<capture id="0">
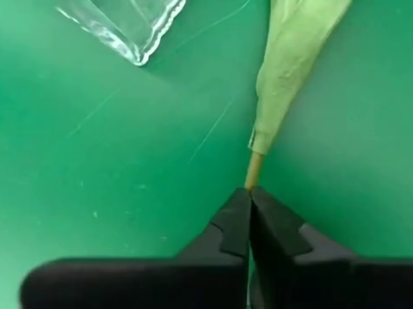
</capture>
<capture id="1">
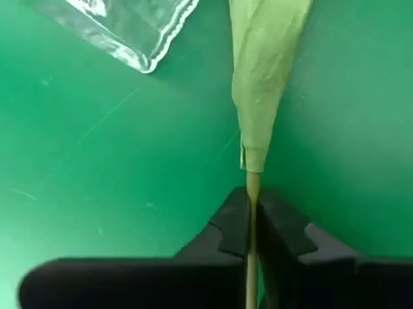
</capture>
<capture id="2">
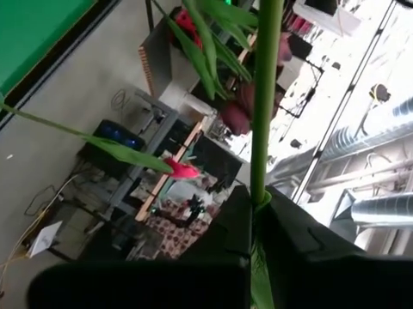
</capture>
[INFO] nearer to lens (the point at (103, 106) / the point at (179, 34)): point at (179, 34)
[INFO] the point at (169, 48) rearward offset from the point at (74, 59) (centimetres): 133
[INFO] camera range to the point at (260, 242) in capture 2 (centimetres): 9
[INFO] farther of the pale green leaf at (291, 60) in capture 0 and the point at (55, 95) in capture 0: point at (55, 95) in capture 0
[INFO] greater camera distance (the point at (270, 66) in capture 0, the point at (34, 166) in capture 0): point at (34, 166) in capture 0
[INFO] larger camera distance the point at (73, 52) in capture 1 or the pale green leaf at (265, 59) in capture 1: point at (73, 52) in capture 1
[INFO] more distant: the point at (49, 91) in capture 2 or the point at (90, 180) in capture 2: point at (90, 180) in capture 2
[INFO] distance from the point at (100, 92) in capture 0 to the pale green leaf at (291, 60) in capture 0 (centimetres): 8
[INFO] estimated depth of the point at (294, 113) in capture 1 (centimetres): 11
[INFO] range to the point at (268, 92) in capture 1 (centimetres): 9
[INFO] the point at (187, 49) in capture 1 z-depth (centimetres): 11
